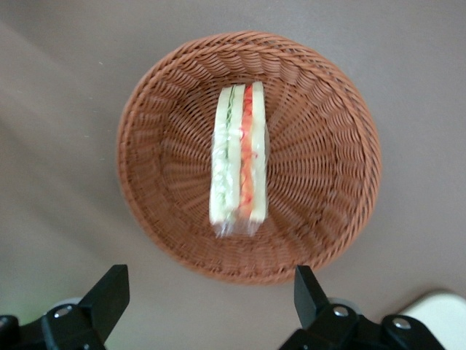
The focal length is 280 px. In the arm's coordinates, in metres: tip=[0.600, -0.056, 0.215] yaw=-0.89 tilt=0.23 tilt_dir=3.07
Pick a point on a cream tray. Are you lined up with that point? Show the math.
Cream tray: pixel (440, 310)
Spot straight below the gripper: (236, 205)
Gap right in the picture ≈ 0.270 m
Gap up in the picture ≈ -0.204 m
Picture right, in the arm's axes = (cos(yaw), sin(yaw)) = (cos(-0.89), sin(-0.89)) = (0.629, -0.777)
Picture up, in the arm's axes = (-sin(yaw), cos(yaw)) = (0.777, 0.629)
Move = gap right * picture right + gap up * picture up = 0.270 * (0.629, -0.777) + (-0.204) * (0.777, 0.629) = (0.011, -0.338) m
Target = tip + move = (0.600, -0.056) + (0.011, -0.338) = (0.611, -0.394) m
Distance to move = sqrt(0.011^2 + (-0.338)^2) = 0.338 m
Lined up (within 0.02 m)? 0.338 >= 0.02, so no
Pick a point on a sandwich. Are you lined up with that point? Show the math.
Sandwich: pixel (239, 164)
Spot straight below the gripper: (236, 205)
Gap right in the picture ≈ -0.001 m
Gap up in the picture ≈ 0.030 m
Picture right, in the arm's axes = (cos(yaw), sin(yaw)) = (cos(-0.89), sin(-0.89)) = (0.629, -0.777)
Picture up, in the arm's axes = (-sin(yaw), cos(yaw)) = (0.777, 0.629)
Move = gap right * picture right + gap up * picture up = -0.001 * (0.629, -0.777) + 0.030 * (0.777, 0.629) = (0.023, 0.020) m
Target = tip + move = (0.600, -0.056) + (0.023, 0.020) = (0.623, -0.036) m
Distance to move = sqrt(0.023^2 + 0.020^2) = 0.030 m
Lined up (within 0.02 m)? 0.030 >= 0.02, so no
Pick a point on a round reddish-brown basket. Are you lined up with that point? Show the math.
Round reddish-brown basket: pixel (320, 145)
Spot straight below the gripper: (236, 205)
Gap right in the picture ≈ 0.083 m
Gap up in the picture ≈ 0.031 m
Picture right, in the arm's axes = (cos(yaw), sin(yaw)) = (cos(-0.89), sin(-0.89)) = (0.629, -0.777)
Picture up, in the arm's axes = (-sin(yaw), cos(yaw)) = (0.777, 0.629)
Move = gap right * picture right + gap up * picture up = 0.083 * (0.629, -0.777) + 0.031 * (0.777, 0.629) = (0.076, -0.045) m
Target = tip + move = (0.600, -0.056) + (0.076, -0.045) = (0.676, -0.101) m
Distance to move = sqrt(0.076^2 + (-0.045)^2) = 0.088 m
Lined up (within 0.02 m)? 0.088 >= 0.02, so no
